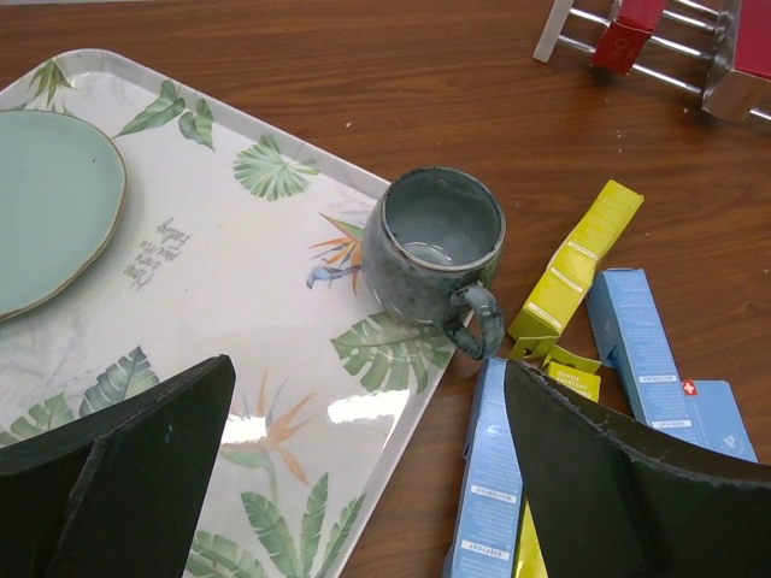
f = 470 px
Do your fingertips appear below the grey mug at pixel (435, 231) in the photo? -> yes
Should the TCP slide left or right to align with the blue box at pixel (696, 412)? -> right
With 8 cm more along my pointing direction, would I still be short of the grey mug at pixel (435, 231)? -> yes
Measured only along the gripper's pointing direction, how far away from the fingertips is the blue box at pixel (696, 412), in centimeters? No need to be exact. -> 6
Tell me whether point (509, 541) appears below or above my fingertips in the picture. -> below
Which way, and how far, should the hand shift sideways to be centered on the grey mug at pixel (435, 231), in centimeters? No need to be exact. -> 4 to the right
